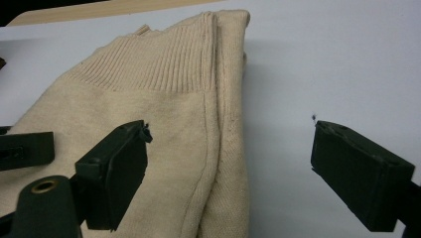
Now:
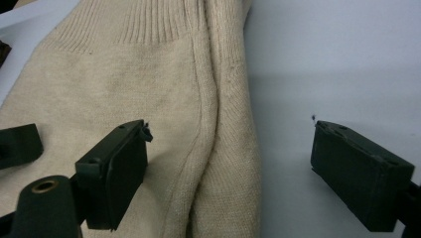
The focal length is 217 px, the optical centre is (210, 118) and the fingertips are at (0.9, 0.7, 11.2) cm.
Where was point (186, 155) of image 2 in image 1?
[196, 181]
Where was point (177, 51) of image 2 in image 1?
[191, 101]
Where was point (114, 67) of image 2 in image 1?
[138, 106]
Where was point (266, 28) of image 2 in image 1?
[254, 89]
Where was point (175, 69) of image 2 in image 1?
[188, 115]
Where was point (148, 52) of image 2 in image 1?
[167, 98]
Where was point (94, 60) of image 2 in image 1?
[118, 97]
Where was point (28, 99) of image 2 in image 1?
[47, 120]
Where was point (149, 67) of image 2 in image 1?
[166, 110]
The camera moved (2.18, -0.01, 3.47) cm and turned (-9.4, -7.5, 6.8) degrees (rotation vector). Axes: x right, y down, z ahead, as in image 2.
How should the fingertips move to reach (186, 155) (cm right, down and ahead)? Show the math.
Same point in image 1: (196, 181)
Lens distortion: small
Corrected for the turn = (196, 181) rotated by (9.4, 7.5, -6.8) degrees = (230, 143)
Parallax in x = 230 - 186 = 44 px
Pixels from centre = 230 - 210 = 20 px
Depth = (focal length * move right - pixels from centre * move ahead) / parallax = (217 * 2.18 - 20 * 3.47) / 44 = (473.06 - 69.4) / 44 = 403.66 / 44 = 9.2 cm
Right of the camera = (x - centre x) * depth / focal length = (186 - 210) * 9.2 / 217 = -1.0 cm
Down from the camera = (y - centre y) * depth / focal length = (155 - 118) * 9.2 / 217 = 1.6 cm
Offset = (right, down, depth) - fingertips = (-1.0, 1.6, 9.2) - (0.9, 0.7, 11.2) = (-1.9, 0.9, -2.0) cm
Between the fingers? yes
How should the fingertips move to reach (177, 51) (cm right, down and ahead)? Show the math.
Same point in image 1: (191, 101)
Lens distortion: small
Corrected for the turn = (191, 101) rotated by (9.4, 7.5, -6.8) degrees = (215, 65)
Parallax in x = 215 - 177 = 38 px
Pixels from centre = 215 - 210 = 5 px
Depth = (focal length * move right - pixels from centre * move ahead) / parallax = (217 * 2.18 - 5 * 3.47) / 38 = (473.06 - 17.35) / 38 = 455.71 / 38 = 12.0 cm
Right of the camera = (x - centre x) * depth / focal length = (177 - 210) * 12.0 / 217 = -1.8 cm
Down from the camera = (y - centre y) * depth / focal length = (51 - 118) * 12.0 / 217 = -3.7 cm
Offset = (right, down, depth) - fingertips = (-1.8, -3.7, 12.0) - (0.9, 0.7, 11.2) = (-2.7, -4.4, 0.8) cm
Between the fingers? no
